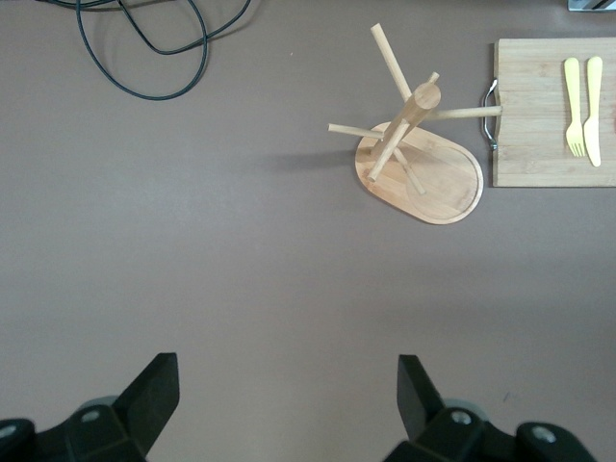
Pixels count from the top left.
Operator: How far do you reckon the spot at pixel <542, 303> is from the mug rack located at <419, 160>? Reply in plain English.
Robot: Looks like 321 millimeters.
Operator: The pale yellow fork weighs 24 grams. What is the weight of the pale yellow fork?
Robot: 24 grams
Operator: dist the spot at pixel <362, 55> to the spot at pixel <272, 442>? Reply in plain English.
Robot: Just about 678 millimeters.
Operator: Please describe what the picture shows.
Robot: The picture shows a wooden stand with several pegs, a wooden board holding a pale yellow fork and knife, and a looped dark cable, with two black gripper fingers at the lower edge.
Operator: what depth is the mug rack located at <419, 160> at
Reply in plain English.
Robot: Its depth is about 614 millimeters.
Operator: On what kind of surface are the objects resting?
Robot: The objects are resting on a plain, smooth grey surface.
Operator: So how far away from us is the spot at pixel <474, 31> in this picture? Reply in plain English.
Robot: It's 615 millimeters away.
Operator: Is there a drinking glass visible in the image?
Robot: No, there is no drinking glass visible in the image.
